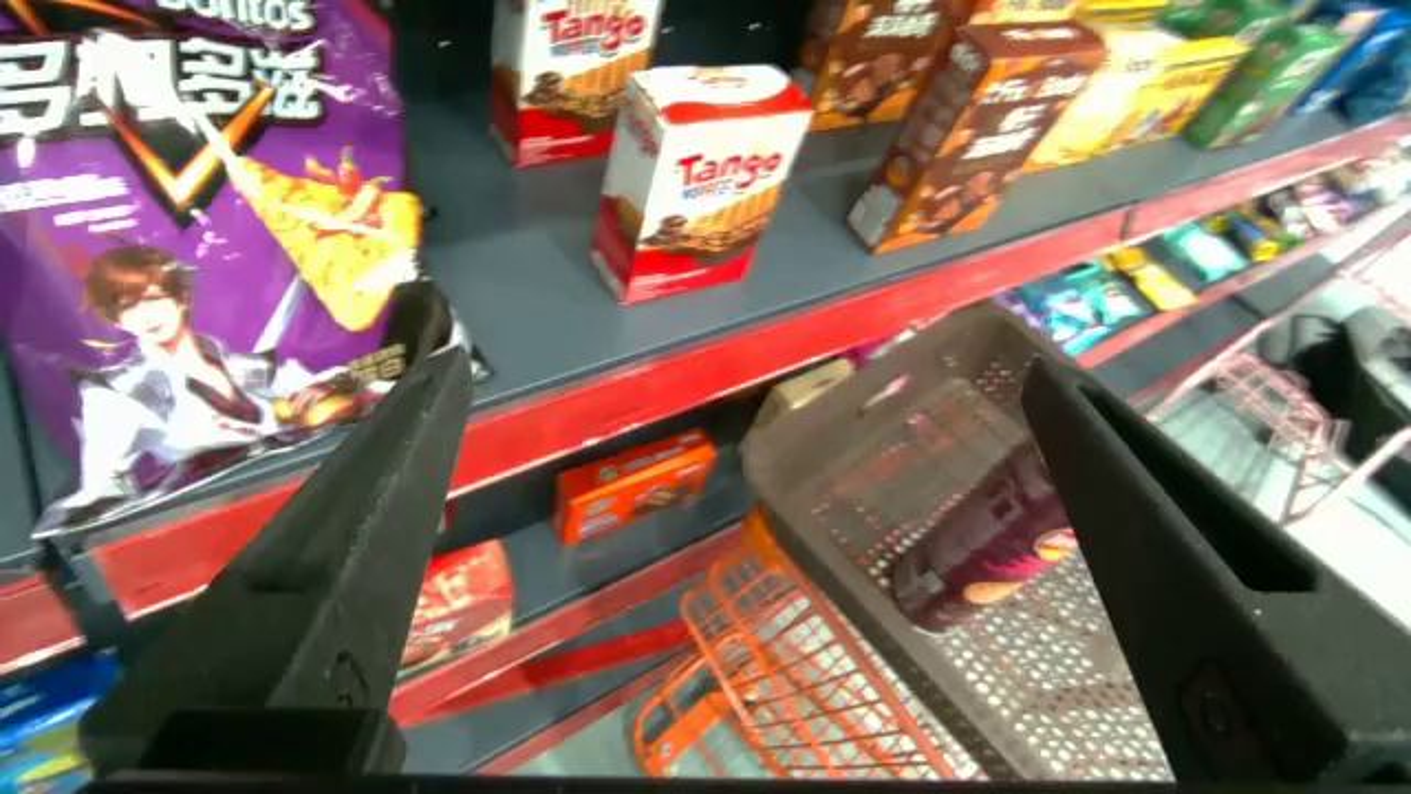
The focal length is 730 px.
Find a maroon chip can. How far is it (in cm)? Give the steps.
Location: (1002, 537)
Edge pixels: (954, 508), (1012, 592)
Size in pixels = √((1012 - 954)² + (592 - 508)²) = 102 px
Actual size ≈ 5.9 cm
Distance from the camera = focal length × actual size / size in pixels = 730 × 5.9 / 102 = 42.2 cm
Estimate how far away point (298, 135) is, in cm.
29.1
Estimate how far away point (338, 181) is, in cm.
30.0
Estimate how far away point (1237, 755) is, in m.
0.075
